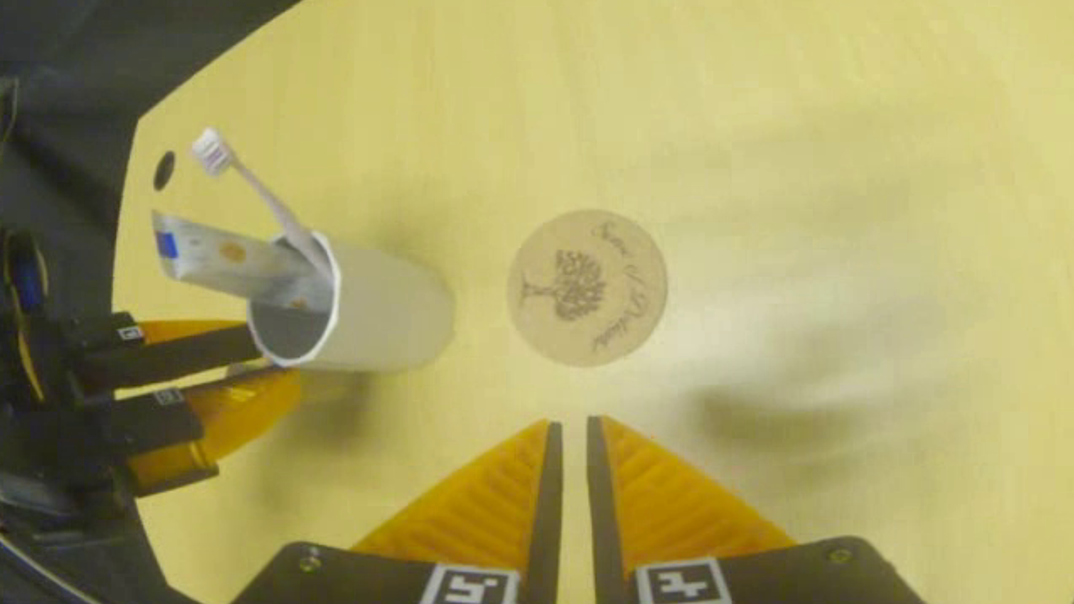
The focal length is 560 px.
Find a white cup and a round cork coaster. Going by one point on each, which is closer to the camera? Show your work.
White cup: pixel (378, 331), depth ≈ 27.7 cm
Round cork coaster: pixel (589, 272), depth ≈ 31.6 cm
Depths: 27.7 < 31.6
Closer: white cup
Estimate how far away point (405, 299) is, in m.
0.30
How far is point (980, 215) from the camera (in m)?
0.23
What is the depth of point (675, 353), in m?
0.28
